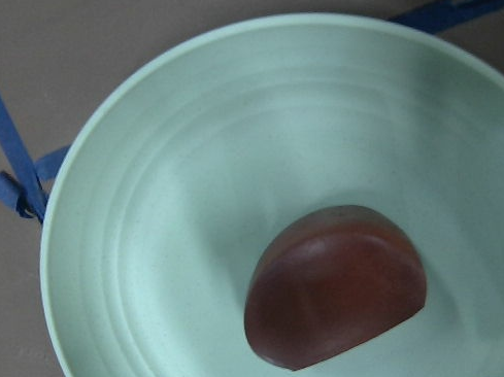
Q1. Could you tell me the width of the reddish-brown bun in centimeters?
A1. 6.0 centimeters

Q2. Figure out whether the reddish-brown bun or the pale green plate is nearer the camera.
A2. the reddish-brown bun

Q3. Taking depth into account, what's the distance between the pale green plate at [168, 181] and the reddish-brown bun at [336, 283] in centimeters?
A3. 7.8 centimeters

